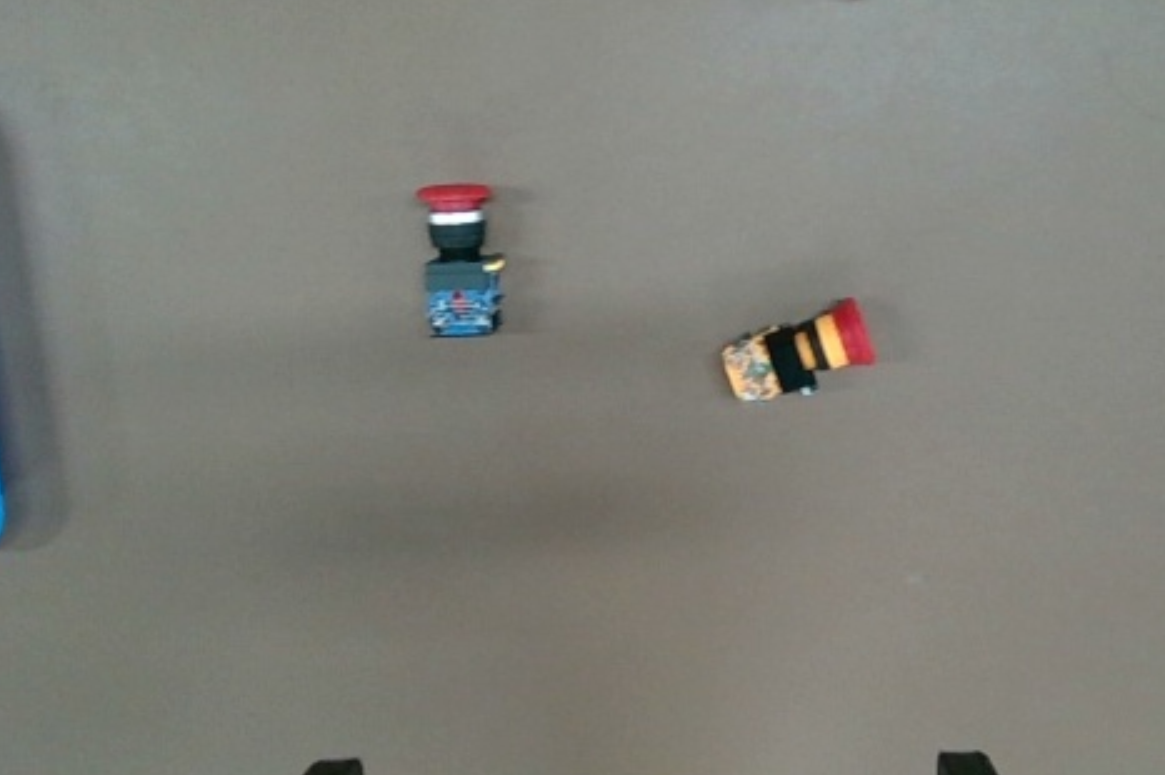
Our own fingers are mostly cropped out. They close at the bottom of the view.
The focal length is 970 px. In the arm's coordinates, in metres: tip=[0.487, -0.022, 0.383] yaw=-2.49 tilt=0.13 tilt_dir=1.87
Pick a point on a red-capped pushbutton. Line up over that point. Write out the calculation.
Red-capped pushbutton: pixel (456, 196)
Where the gripper would land: (720, 360)
Gap right in the image ≈ -0.132 m
Gap up in the image ≈ 0.093 m
Image right, in the arm's axes = (cos(yaw), sin(yaw)) = (cos(-2.49), sin(-2.49)) = (-0.795, -0.606)
Image up, in the arm's axes = (-sin(yaw), cos(yaw)) = (0.606, -0.795)
Move = gap right × image right + gap up × image up = -0.132 × (-0.795, -0.606) + 0.093 × (0.606, -0.795) = (0.161, 0.006) m
Goal = tip + move = (0.487, -0.022) + (0.161, 0.006) = (0.648, -0.016) m
Length of the move = √(0.161² + 0.006²) = 0.161 m
Lined up already (within 0.02 m)? 0.161 ≥ 0.02, so no
